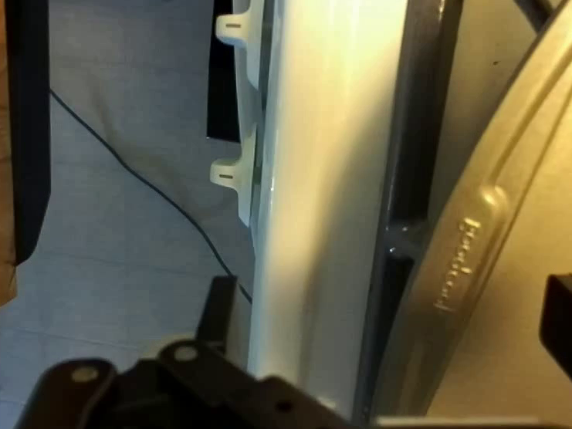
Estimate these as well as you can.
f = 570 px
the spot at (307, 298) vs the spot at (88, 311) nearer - The spot at (307, 298)
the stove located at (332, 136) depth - 22.8 centimeters
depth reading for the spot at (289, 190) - 23.6 centimeters
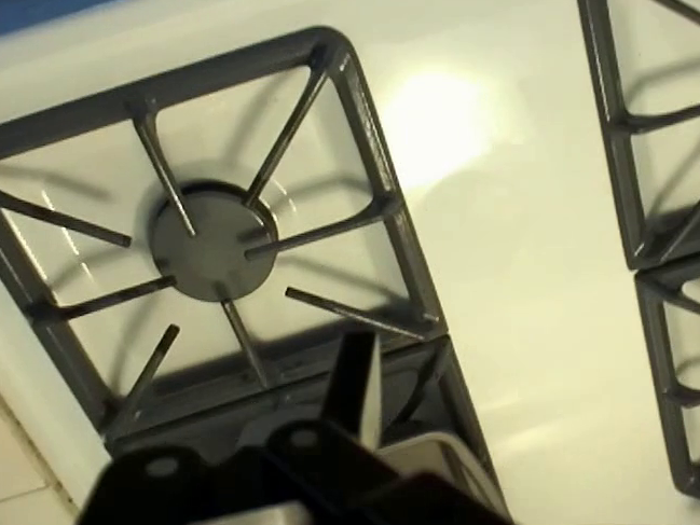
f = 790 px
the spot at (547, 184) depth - 52.9 centimeters
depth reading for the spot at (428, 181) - 52.6 centimeters
